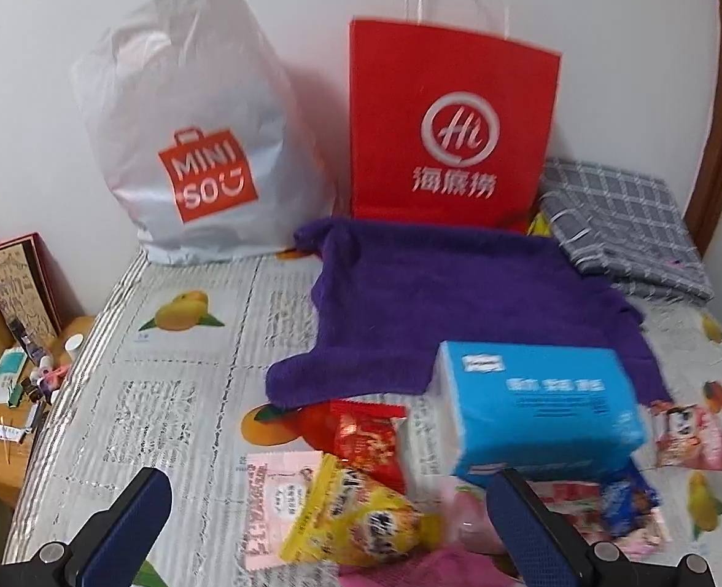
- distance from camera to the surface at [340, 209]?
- Somewhere near 50.2 cm.
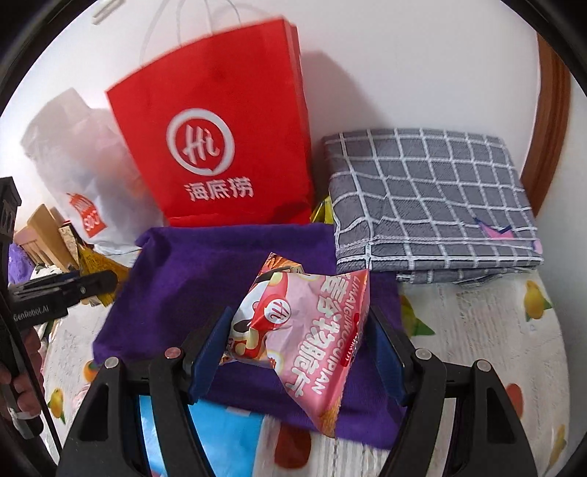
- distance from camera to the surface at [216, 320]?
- Somewhere near 9.3 cm.
